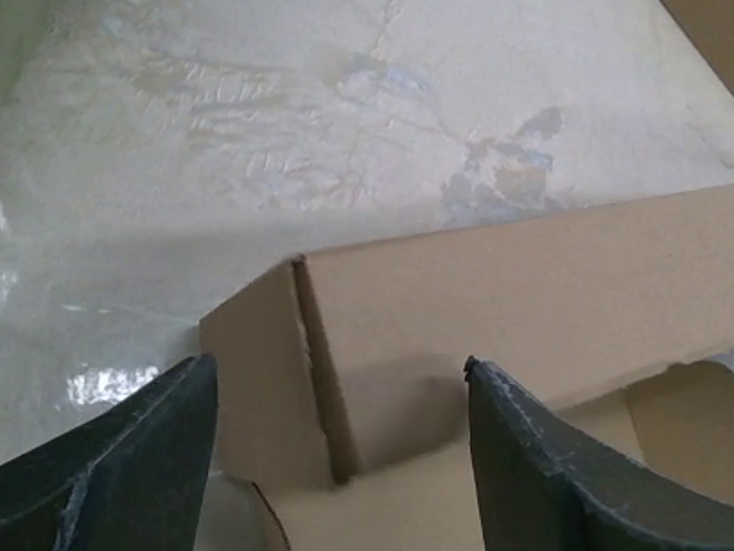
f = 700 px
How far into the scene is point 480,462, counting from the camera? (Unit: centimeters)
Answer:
13.1 centimeters
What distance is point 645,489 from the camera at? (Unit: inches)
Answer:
3.2 inches
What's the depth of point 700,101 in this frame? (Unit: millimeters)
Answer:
391 millimeters
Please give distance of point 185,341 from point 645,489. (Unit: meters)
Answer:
0.179 meters
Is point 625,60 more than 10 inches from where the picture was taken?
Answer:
yes
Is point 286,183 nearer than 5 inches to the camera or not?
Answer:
no
